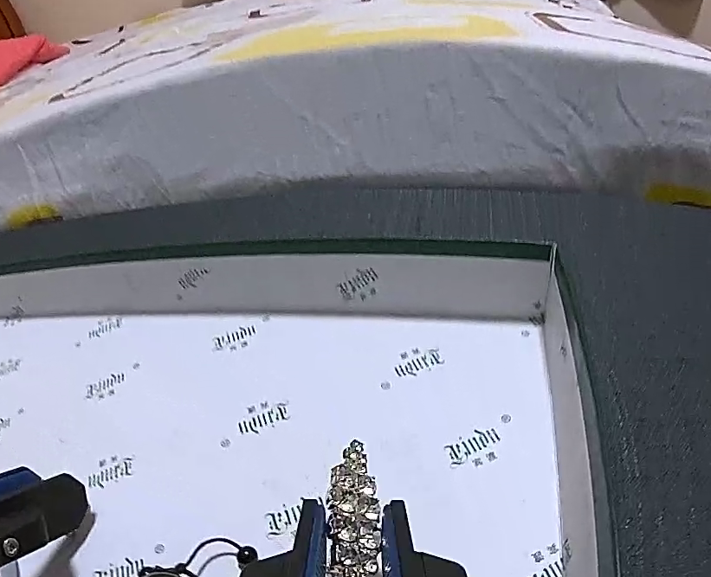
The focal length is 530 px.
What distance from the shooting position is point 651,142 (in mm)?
341

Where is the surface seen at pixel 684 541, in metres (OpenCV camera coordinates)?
(0.101, 0.072, 0.126)

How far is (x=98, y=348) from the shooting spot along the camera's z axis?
22.6 cm

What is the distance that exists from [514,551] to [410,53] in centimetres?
33.4

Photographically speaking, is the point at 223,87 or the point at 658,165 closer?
the point at 658,165

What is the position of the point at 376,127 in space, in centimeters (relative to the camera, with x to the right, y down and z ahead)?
(1.5, -11.9, 37.9)

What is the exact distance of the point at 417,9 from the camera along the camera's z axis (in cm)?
60.6

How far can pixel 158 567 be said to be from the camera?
134 millimetres

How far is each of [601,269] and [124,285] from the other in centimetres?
23.4

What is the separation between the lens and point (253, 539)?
141 mm

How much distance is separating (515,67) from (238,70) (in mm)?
205

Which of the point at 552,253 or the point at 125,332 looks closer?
the point at 552,253

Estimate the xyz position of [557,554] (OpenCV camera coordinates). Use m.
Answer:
(0.056, 0.071, 0.125)

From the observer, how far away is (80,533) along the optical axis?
14.6 cm

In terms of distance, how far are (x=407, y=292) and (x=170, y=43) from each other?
0.733 meters

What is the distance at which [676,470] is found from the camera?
0.486ft

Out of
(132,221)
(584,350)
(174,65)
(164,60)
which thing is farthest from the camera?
(164,60)

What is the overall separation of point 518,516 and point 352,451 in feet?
0.173

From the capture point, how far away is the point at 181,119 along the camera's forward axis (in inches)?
15.98

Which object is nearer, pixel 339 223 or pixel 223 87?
pixel 339 223

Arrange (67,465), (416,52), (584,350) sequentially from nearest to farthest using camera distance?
(584,350)
(67,465)
(416,52)

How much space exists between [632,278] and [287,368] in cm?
17.6

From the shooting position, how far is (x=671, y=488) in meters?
0.142
